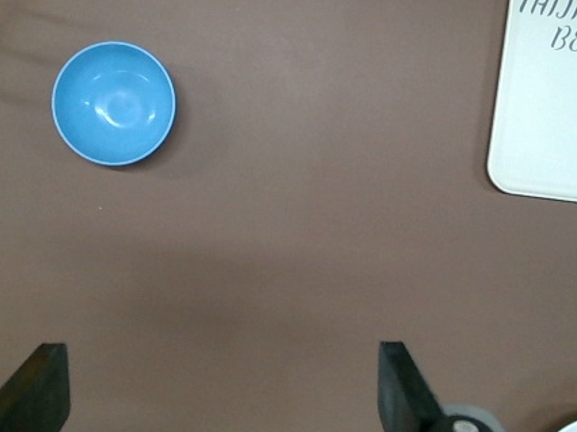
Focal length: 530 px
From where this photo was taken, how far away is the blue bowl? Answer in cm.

60.7 centimeters

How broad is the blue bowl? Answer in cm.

13.3 centimeters

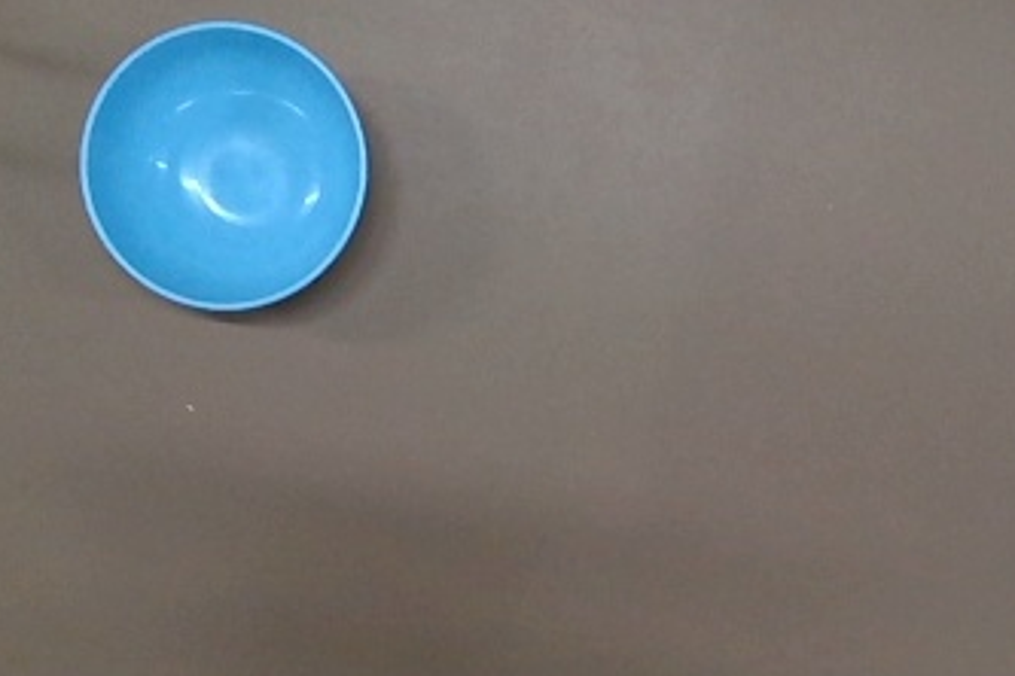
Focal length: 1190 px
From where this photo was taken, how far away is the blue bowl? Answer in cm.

58.9 centimeters

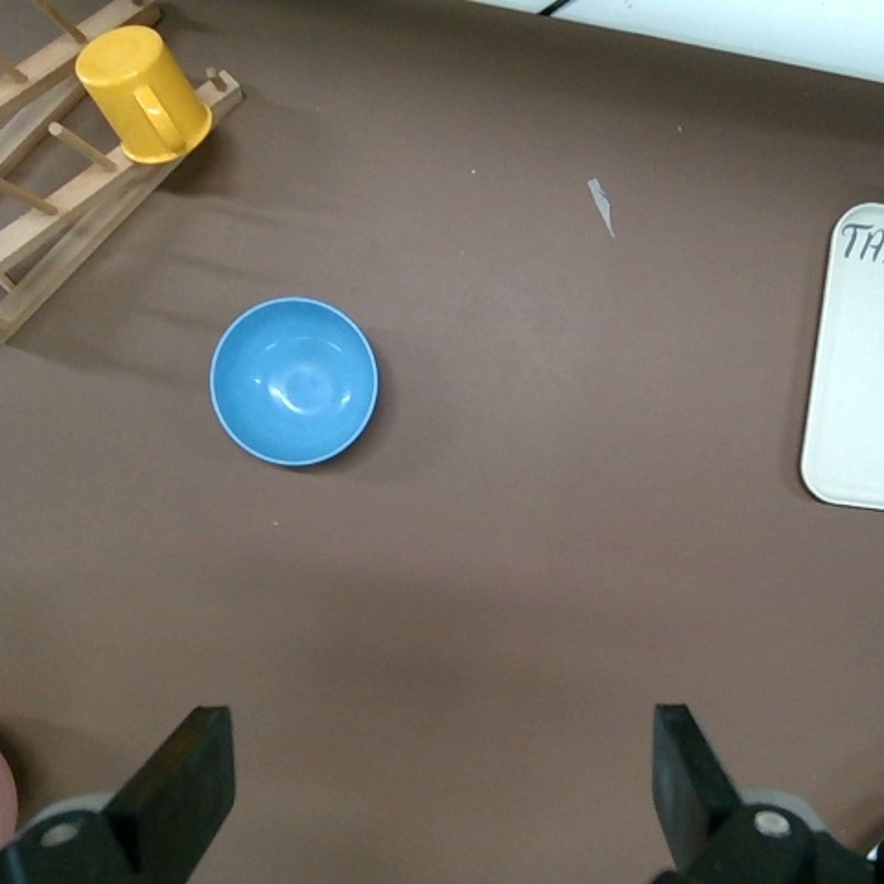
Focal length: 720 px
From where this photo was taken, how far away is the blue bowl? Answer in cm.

60.7 centimeters

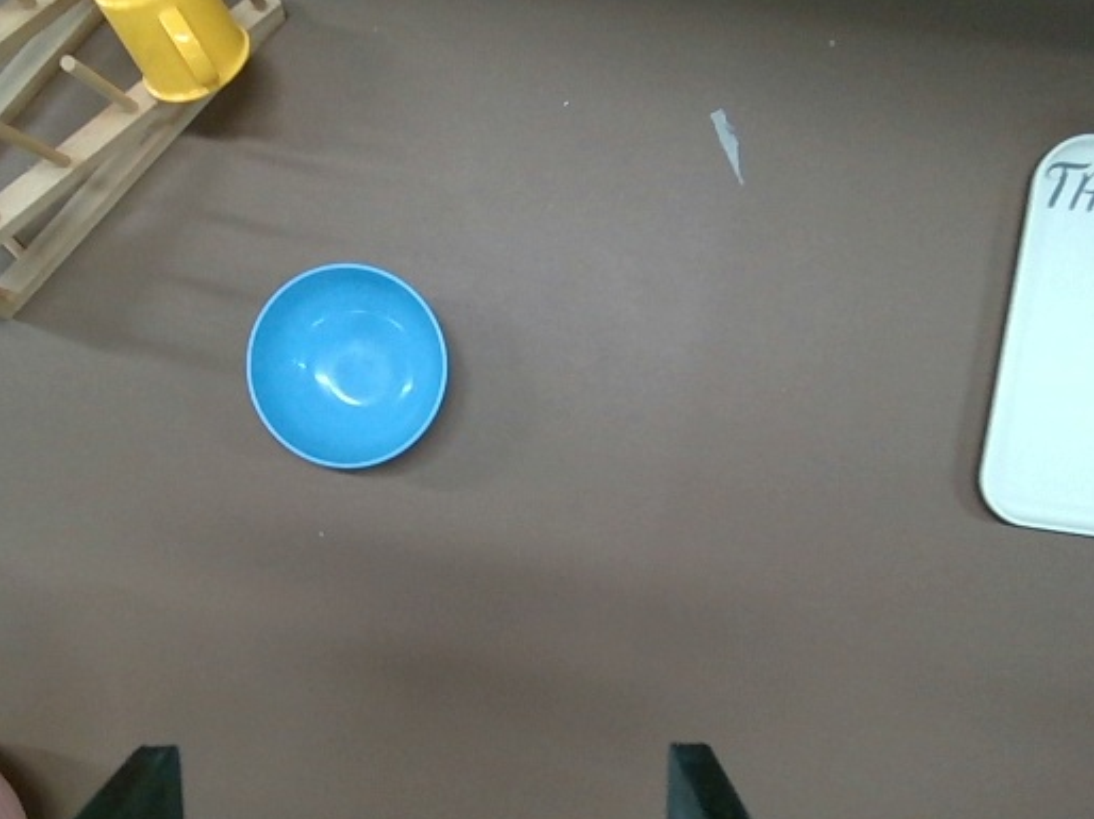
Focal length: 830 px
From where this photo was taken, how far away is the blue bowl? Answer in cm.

58.1 centimeters

